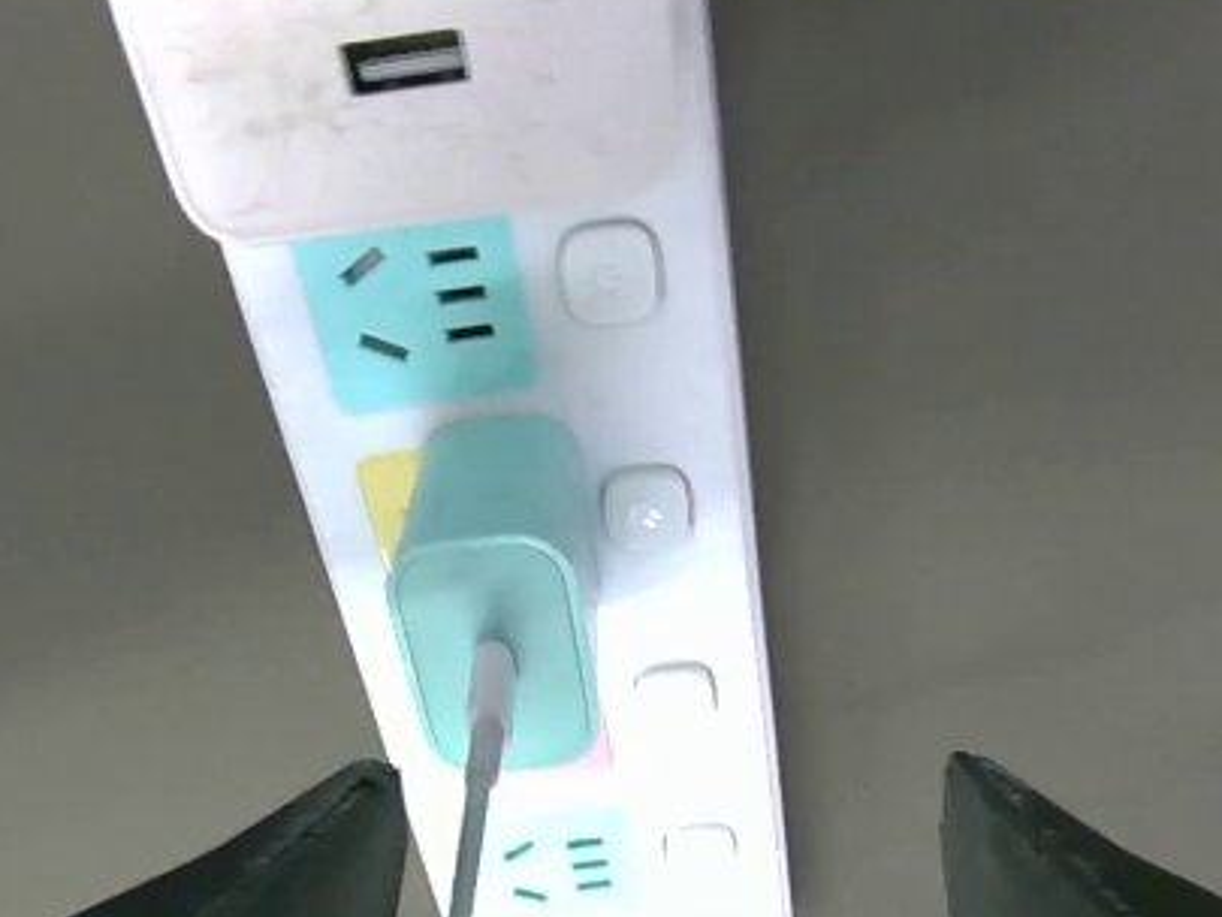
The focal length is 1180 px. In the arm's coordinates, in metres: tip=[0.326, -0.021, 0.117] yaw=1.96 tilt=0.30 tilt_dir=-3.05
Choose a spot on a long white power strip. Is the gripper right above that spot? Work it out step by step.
Long white power strip: at (568, 300)
Going straight down, the gripper lands at: (635, 523)
Error right in the image ≈ -0.010 m
Error up in the image ≈ 0.040 m
Image right, in the arm's axes = (cos(yaw), sin(yaw)) = (cos(1.96), sin(1.96)) = (-0.379, 0.925)
Image up, in the arm's axes = (-sin(yaw), cos(yaw)) = (-0.925, -0.379)
Move = error right × image right + error up × image up = -0.010 × (-0.379, 0.925) + 0.040 × (-0.925, -0.379) = (-0.033, -0.024) m
Target = tip + move = (0.326, -0.021) + (-0.033, -0.024) = (0.293, -0.045) m
Distance to move = √((-0.033)² + (-0.024)²) = 0.041 m
Lined up (within 0.02 m)? 0.041 ≥ 0.02, so no
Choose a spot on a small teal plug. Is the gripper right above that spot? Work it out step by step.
Small teal plug: at (496, 559)
Going straight down, the gripper lands at: (635, 523)
Error right in the image ≈ -0.022 m
Error up in the image ≈ 0.015 m (as if seen from straight overhead; perspective puts the point's pixel below the landing spot)
Image right, in the arm's axes = (cos(yaw), sin(yaw)) = (cos(1.96), sin(1.96)) = (-0.379, 0.925)
Image up, in the arm's axes = (-sin(yaw), cos(yaw)) = (-0.925, -0.379)
Move = error right × image right + error up × image up = -0.022 × (-0.379, 0.925) + 0.015 × (-0.925, -0.379) = (-0.006, -0.026) m
Target = tip + move = (0.326, -0.021) + (-0.006, -0.026) = (0.320, -0.047) m
Distance to move = √((-0.006)² + (-0.026)²) = 0.027 m
Lined up (within 0.02 m)? 0.027 ≥ 0.02, so no
